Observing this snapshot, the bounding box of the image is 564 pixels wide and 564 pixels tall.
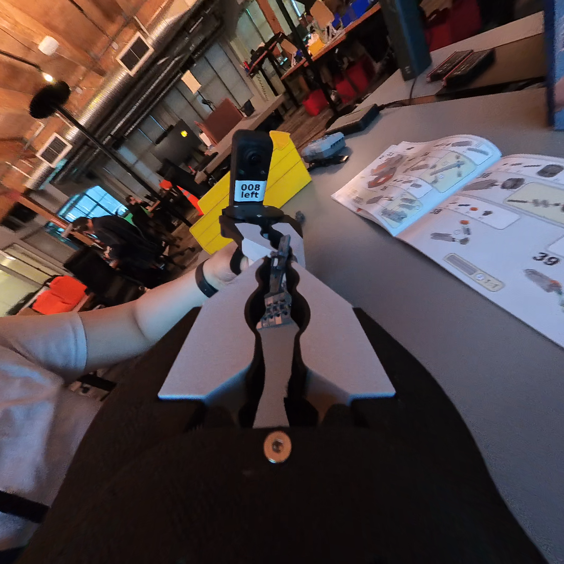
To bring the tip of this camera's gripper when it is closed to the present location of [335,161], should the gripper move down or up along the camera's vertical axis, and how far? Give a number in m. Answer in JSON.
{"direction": "up", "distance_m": 0.231}

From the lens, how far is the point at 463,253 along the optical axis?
19.9cm

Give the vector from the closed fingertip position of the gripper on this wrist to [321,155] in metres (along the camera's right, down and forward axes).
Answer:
(0.085, -0.256, 0.349)

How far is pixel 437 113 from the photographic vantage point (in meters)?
0.364

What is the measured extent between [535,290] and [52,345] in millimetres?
549

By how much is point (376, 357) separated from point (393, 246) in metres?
0.215

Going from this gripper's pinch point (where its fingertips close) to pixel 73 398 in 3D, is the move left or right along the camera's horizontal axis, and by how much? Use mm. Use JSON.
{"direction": "left", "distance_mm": 301}

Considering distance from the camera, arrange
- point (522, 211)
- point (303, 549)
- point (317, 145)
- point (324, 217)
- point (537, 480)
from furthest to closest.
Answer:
point (317, 145) > point (324, 217) > point (522, 211) > point (537, 480) > point (303, 549)

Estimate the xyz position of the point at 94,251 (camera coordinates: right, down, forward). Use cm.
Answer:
(-180.3, -28.9, 227.1)

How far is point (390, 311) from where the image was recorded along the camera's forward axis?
0.213 metres

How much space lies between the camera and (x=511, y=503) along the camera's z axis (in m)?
0.113

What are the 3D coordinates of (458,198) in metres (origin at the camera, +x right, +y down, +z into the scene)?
(0.174, -0.082, 0.233)

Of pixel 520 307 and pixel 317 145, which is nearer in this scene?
pixel 520 307

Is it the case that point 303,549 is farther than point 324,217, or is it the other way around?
point 324,217

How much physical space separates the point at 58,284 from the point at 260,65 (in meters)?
5.225

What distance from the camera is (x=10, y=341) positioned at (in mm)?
323

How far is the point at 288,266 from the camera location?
0.125 m

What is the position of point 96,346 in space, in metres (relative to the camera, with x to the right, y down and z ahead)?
(-0.302, 0.105, 0.385)

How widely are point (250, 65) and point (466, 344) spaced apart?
6539mm

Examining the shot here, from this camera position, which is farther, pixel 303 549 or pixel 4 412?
pixel 4 412

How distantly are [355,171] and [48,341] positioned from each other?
1.820 feet

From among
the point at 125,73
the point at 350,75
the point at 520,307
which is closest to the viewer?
the point at 520,307

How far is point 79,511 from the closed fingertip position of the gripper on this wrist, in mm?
128

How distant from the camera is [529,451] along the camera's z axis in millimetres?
119

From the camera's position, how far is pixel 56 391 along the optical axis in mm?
323

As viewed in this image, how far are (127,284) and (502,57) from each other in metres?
2.892

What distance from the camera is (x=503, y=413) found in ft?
0.434
